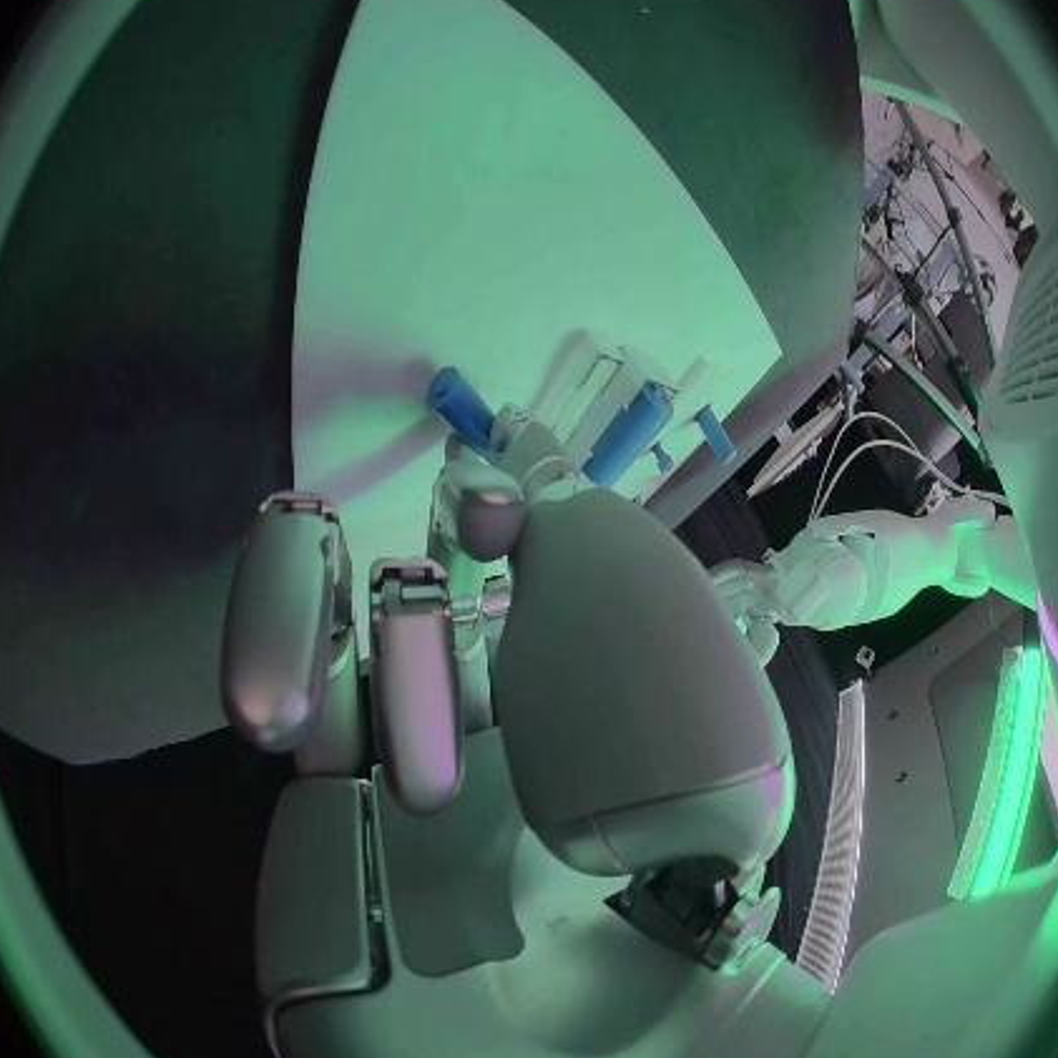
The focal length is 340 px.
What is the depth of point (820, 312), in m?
0.261
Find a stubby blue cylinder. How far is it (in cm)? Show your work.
Pixel: (451, 393)
Opposite edges: (433, 378), (488, 433)
Span in the image = √((488 − 433)² + (433 − 378)²) = 78 px
True span ≈ 2.7 cm
Distance from the camera = focal length × true span ÷ span in the image = 340 × 2.7 ÷ 78 = 11.8 cm
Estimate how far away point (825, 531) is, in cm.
33.8
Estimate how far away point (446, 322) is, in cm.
10.2
